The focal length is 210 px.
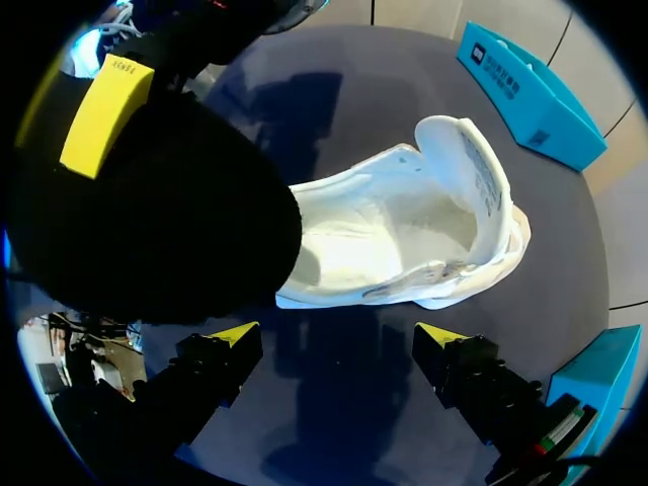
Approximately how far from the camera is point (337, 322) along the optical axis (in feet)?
0.668

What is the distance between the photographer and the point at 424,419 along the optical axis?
16.8 centimetres

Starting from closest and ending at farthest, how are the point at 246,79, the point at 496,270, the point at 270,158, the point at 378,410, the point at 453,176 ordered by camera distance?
the point at 453,176 < the point at 496,270 < the point at 378,410 < the point at 270,158 < the point at 246,79

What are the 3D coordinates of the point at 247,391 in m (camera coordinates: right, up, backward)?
(-0.103, -0.161, -0.186)

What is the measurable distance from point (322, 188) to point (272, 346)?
165 millimetres

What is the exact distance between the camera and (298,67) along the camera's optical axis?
32.4 cm

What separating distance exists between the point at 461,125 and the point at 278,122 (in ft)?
0.957

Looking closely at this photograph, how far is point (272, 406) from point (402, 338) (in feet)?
0.532

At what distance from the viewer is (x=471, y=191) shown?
0.114 m

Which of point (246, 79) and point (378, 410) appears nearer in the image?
point (378, 410)

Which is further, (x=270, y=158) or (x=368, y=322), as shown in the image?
(x=270, y=158)

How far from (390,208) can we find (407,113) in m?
0.208

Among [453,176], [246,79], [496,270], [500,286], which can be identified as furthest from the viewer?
[246,79]

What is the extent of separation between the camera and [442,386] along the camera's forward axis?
66 millimetres

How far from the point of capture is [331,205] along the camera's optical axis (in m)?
0.166

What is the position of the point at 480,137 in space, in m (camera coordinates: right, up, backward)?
(0.055, 0.043, -0.060)

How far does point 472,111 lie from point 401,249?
326 mm

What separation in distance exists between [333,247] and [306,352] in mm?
111

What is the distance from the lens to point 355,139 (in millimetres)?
258

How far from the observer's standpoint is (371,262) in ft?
0.621

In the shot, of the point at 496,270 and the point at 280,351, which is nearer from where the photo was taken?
the point at 496,270

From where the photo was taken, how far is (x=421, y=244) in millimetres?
192

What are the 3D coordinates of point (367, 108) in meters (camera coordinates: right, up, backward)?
(0.044, 0.215, -0.275)
